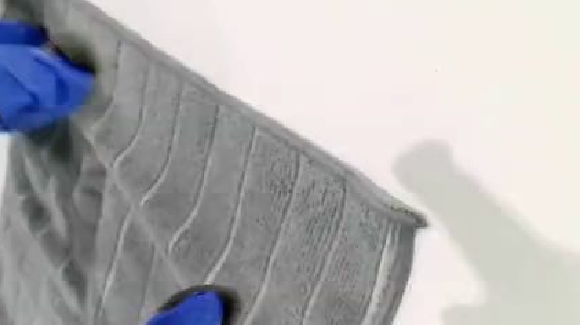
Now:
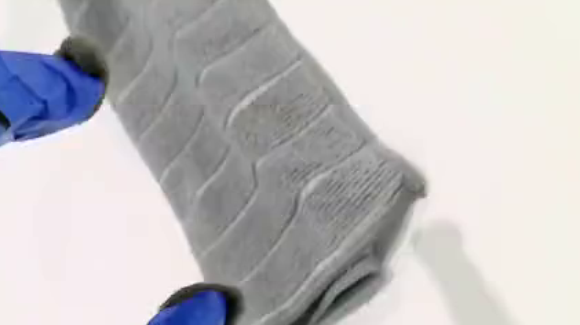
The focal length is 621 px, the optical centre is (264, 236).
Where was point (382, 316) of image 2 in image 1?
out of view
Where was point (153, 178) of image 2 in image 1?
out of view
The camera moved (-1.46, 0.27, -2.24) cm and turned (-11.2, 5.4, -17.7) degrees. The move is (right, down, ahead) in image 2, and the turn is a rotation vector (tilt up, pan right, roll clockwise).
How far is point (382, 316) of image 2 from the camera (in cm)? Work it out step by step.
Same point in image 1: out of view, so can't triangulate
Depth ≈ 24.3 cm
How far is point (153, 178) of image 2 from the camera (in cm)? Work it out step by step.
Same point in image 1: out of view, so can't triangulate
Depth ≈ 32.3 cm
